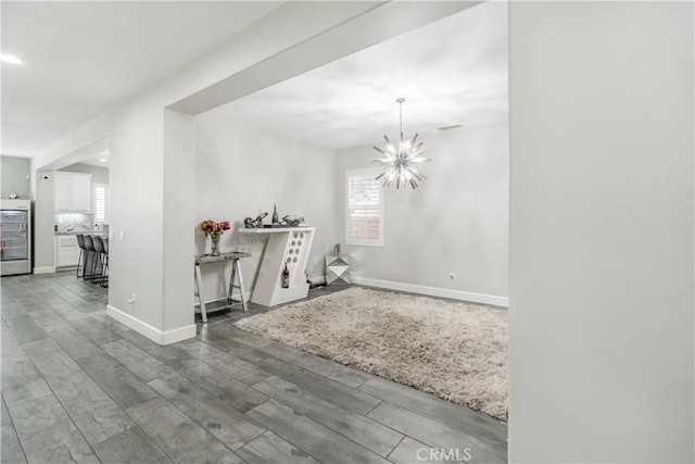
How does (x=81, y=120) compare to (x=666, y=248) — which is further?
(x=81, y=120)

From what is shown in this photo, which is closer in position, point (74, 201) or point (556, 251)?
point (556, 251)

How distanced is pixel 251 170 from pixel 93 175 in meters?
6.19

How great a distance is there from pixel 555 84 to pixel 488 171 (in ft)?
13.2

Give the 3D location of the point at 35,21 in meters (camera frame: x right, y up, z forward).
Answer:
(-2.22, 1.50, 2.33)

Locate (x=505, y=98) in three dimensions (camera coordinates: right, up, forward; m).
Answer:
(1.86, 1.57, 3.86)

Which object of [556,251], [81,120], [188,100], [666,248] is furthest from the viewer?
[81,120]

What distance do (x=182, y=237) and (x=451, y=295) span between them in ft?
13.2

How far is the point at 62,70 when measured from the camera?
308cm

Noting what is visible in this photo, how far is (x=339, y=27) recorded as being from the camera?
1839 mm

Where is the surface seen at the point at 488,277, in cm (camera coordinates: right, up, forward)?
(214, -70, 499)

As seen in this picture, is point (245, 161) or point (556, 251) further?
point (245, 161)

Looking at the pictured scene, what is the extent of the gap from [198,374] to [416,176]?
3928mm

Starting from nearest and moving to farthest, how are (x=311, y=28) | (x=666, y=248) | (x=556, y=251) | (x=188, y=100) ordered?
(x=666, y=248) < (x=556, y=251) < (x=311, y=28) < (x=188, y=100)

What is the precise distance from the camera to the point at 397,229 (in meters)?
5.95

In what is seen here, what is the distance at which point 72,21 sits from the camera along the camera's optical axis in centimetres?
232

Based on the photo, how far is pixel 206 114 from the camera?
4.59 meters

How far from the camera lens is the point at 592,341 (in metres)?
1.13

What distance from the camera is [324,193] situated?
6.59 metres

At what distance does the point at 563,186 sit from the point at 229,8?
2.26m

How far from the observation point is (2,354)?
10.1 feet

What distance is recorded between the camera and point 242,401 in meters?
2.28

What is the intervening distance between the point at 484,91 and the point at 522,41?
8.78 ft
